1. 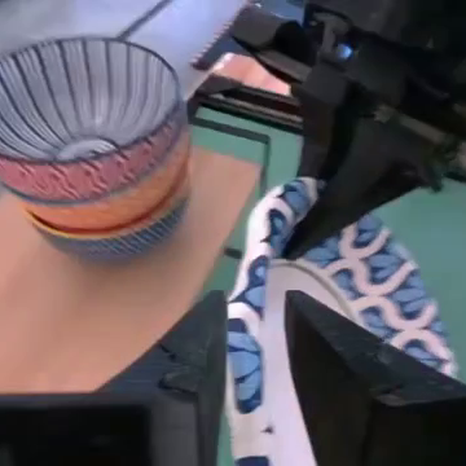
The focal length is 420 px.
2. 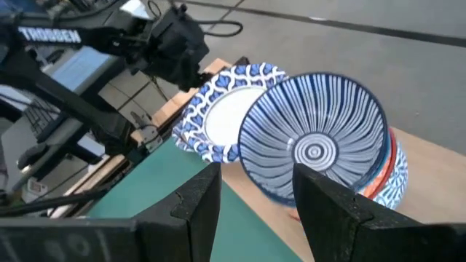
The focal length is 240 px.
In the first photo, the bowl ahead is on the left.
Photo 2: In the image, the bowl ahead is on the right.
